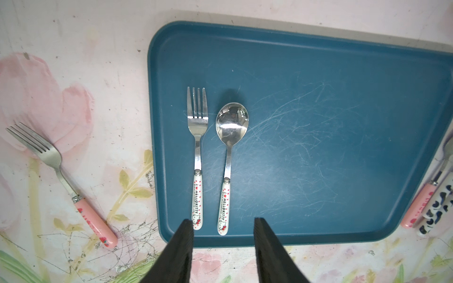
- With x increasing rightward, is the step dx from the pink handle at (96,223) to the image centre positive?
= yes
- Would shoving the pink handle rightward bring it closer to the middle of the picture?
= yes
